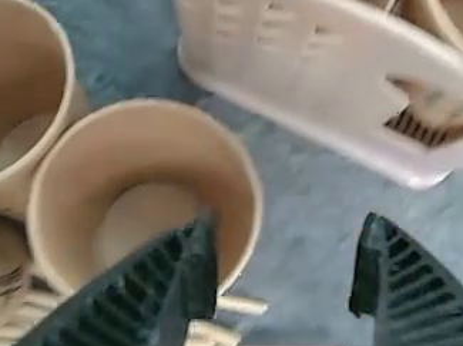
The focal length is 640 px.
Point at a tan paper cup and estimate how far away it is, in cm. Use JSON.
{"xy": [136, 167], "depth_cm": 27.4}
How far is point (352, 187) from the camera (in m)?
0.305
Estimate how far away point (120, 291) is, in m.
0.103
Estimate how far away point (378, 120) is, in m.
0.240
